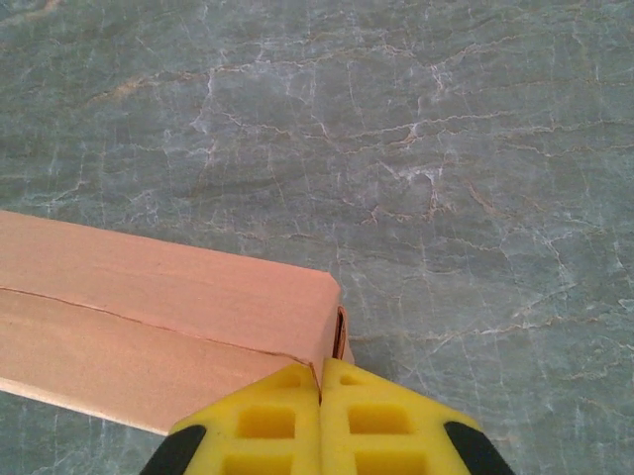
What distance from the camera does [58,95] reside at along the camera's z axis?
26.9 cm

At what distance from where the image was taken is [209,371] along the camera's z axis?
9.2cm

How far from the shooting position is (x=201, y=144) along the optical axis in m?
0.243

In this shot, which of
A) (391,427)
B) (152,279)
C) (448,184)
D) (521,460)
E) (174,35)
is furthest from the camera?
(174,35)

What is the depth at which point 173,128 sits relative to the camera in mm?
250

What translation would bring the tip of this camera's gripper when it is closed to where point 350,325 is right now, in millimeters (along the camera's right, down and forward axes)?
(15, 12, 106)

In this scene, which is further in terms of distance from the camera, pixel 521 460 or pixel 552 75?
pixel 552 75

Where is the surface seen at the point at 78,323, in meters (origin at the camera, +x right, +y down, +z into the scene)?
(-0.062, 0.023, 0.098)

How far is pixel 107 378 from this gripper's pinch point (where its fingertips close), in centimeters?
5.5

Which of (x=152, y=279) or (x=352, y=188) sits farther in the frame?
(x=352, y=188)

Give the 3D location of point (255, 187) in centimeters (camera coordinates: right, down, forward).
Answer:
(-3.9, -2.8, 23.0)

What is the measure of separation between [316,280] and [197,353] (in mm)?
35

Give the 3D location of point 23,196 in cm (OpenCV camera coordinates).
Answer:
(-19.2, -2.4, 24.7)

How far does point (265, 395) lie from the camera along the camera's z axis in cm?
7.4

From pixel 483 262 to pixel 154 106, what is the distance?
22.8cm

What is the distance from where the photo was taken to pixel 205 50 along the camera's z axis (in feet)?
0.874

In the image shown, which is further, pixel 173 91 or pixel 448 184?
pixel 173 91

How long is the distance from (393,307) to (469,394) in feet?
0.176

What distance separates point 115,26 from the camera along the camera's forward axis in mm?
284

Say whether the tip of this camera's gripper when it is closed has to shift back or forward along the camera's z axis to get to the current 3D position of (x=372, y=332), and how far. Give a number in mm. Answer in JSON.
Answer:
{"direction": "forward", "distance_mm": 104}

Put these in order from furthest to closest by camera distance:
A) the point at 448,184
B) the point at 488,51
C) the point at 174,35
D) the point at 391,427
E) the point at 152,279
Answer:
the point at 174,35 → the point at 488,51 → the point at 448,184 → the point at 152,279 → the point at 391,427

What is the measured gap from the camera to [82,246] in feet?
0.373

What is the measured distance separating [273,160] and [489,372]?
164 millimetres

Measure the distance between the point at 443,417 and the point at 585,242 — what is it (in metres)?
0.179

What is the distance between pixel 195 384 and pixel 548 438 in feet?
0.547

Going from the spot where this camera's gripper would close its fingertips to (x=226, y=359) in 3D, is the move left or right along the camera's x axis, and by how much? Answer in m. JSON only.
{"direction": "left", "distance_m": 0.023}

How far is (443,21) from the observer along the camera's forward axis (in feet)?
0.827
